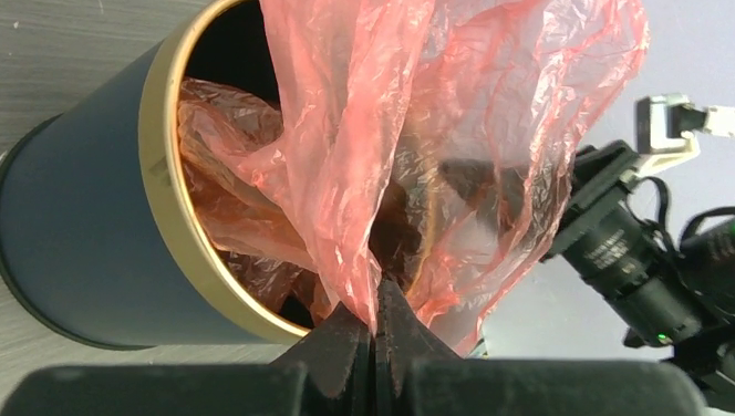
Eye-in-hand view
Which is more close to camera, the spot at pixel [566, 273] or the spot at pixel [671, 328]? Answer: The spot at pixel [671, 328]
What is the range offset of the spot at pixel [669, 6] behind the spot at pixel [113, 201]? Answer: 419 mm
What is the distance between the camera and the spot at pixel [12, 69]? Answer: 412 mm
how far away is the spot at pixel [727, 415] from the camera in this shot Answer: 375 mm
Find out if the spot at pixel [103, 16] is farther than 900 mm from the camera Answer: No
